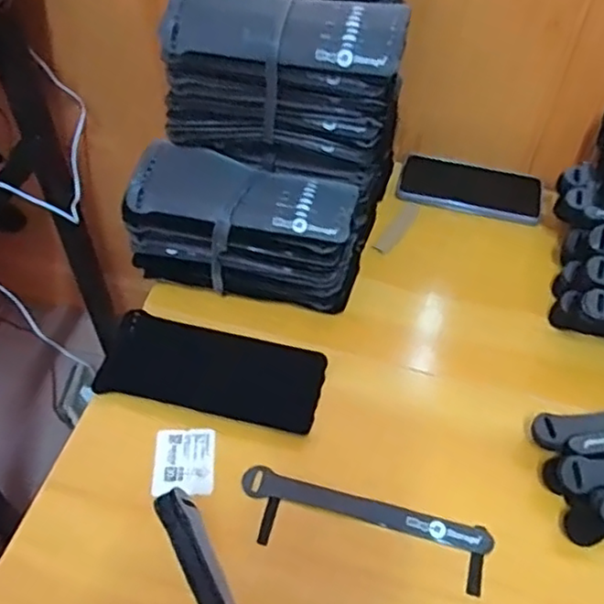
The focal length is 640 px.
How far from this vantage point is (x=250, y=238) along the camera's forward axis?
0.571 metres

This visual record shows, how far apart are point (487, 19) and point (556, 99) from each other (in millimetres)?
112

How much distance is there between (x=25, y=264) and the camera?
1.165m

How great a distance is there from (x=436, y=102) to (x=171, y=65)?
31.6 cm

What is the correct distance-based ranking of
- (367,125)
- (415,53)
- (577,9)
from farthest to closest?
(415,53) → (577,9) → (367,125)

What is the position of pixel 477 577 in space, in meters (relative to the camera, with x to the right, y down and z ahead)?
(0.131, 0.205, 0.478)

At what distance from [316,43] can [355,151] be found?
0.099m

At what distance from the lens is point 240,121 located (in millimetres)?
596

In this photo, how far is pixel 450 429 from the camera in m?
0.576

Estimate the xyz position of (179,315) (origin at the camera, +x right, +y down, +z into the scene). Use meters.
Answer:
(-0.119, 0.013, 0.621)

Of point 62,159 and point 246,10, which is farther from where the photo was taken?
point 62,159

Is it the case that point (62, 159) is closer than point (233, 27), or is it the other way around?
point (233, 27)

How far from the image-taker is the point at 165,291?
639 mm

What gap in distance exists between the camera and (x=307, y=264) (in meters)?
0.579

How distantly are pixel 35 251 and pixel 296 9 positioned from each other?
0.803 meters

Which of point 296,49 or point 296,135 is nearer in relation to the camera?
point 296,49

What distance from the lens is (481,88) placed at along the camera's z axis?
709 millimetres

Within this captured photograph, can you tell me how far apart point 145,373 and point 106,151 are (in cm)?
48.0

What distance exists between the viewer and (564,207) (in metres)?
0.666

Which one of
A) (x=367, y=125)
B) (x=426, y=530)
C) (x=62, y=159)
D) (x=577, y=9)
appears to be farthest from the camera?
(x=62, y=159)

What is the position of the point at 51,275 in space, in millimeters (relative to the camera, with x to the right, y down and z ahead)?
(-474, -49, 1209)

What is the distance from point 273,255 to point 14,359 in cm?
82.7

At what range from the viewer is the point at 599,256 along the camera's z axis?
0.590m
